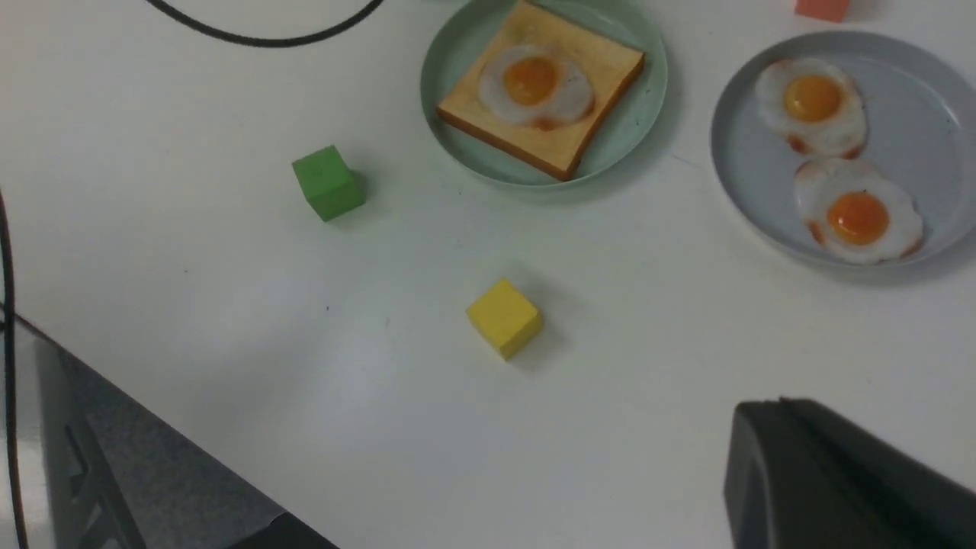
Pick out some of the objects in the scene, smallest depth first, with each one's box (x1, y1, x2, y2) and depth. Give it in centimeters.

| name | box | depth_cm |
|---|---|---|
| yellow cube | [467, 278, 543, 361] | 44.5 |
| fried egg | [795, 159, 923, 265] | 46.0 |
| gray plate | [711, 32, 976, 269] | 49.1 |
| fried egg | [756, 58, 867, 159] | 49.5 |
| green cube | [292, 146, 365, 221] | 49.7 |
| fried egg | [478, 45, 594, 130] | 51.6 |
| bread slice | [437, 0, 644, 181] | 51.7 |
| green plate | [421, 0, 668, 188] | 56.2 |

